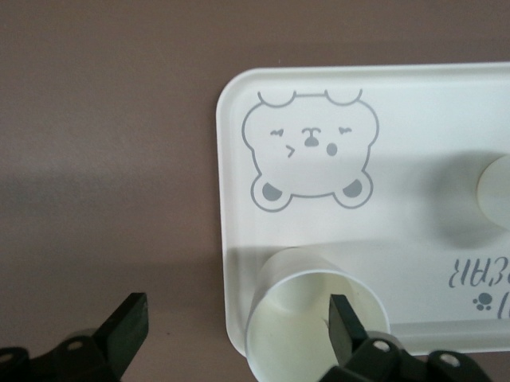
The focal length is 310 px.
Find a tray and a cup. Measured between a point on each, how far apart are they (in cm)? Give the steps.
Tray: pixel (355, 165), depth ≈ 23.7 cm
Cup: pixel (288, 344), depth ≈ 22.0 cm
Difference in the image plane ≈ 14.0 cm
Depth difference = 23.7 − 22.0 = 1.7 cm
Distance = √(difference in the image plane² + depth difference²) = √(14.0² + 1.7²) = 14.1 cm
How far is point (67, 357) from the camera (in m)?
0.098
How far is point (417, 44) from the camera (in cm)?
23.2
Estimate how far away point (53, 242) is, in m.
0.238
